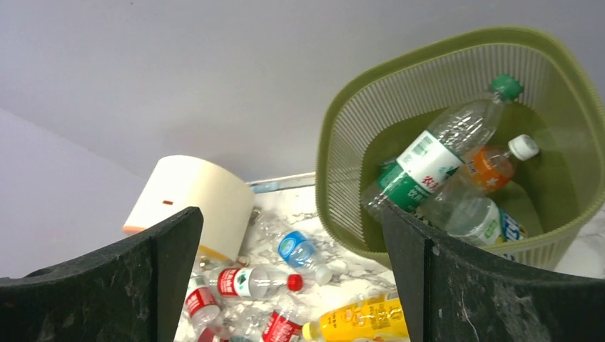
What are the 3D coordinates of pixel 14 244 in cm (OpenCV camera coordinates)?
(-66.4, 16.4, 70.0)

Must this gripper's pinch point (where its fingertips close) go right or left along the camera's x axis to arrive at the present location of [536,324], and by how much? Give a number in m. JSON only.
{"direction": "right", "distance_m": 0.049}

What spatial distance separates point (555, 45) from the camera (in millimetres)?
274

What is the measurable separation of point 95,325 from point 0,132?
3.019ft

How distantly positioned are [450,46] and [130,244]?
37.6 cm

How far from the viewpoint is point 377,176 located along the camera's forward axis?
1.502 feet

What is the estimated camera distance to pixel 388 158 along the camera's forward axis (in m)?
0.47

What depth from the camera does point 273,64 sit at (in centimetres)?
47.8

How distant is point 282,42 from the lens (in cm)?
44.1

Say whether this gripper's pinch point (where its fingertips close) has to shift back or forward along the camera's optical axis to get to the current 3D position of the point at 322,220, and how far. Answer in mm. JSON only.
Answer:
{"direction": "forward", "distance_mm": 163}

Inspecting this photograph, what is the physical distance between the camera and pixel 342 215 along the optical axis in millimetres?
355

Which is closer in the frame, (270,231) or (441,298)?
(441,298)

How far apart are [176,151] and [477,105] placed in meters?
0.68

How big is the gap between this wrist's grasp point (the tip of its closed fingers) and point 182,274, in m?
0.05

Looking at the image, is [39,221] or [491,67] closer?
[491,67]

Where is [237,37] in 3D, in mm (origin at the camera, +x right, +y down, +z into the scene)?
(-97, -197, 445)

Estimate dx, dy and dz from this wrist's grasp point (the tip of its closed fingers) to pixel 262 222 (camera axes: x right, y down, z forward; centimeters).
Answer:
(-9.8, 10.4, 61.4)

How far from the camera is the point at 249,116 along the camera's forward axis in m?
0.60

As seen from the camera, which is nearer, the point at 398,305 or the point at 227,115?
the point at 398,305

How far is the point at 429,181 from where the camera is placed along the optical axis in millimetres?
369

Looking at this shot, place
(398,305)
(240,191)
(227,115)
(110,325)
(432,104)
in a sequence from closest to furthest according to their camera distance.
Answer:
(110,325) → (432,104) → (398,305) → (227,115) → (240,191)

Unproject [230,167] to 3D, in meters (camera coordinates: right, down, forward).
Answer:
(-0.193, -0.016, 0.808)

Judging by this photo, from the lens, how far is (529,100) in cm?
35.2

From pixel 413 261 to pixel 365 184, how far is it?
33.1 centimetres

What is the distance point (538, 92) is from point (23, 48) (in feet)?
2.56

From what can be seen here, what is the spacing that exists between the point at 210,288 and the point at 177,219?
637mm

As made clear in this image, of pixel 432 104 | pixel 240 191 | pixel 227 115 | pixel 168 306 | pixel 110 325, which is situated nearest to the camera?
pixel 110 325
